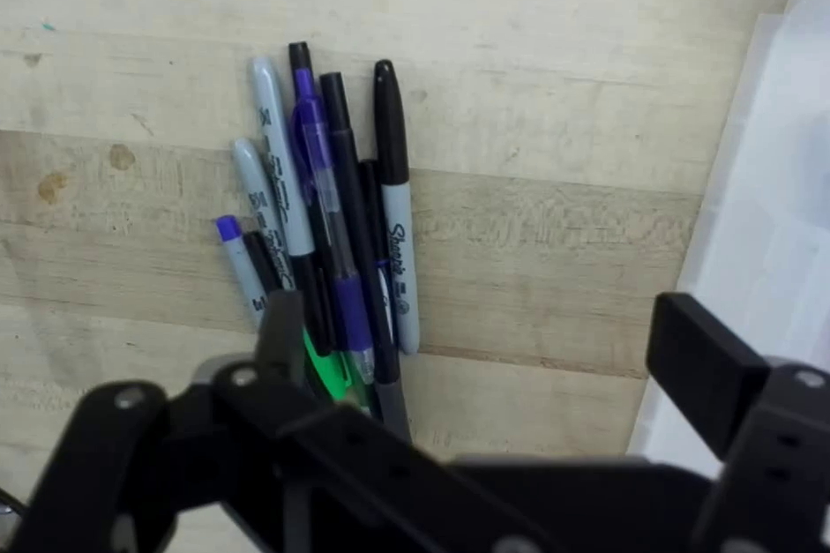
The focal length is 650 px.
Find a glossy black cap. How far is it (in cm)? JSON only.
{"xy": [386, 90], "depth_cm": 26.1}
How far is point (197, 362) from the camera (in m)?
0.336
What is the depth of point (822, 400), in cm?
10.9
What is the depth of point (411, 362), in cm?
31.8
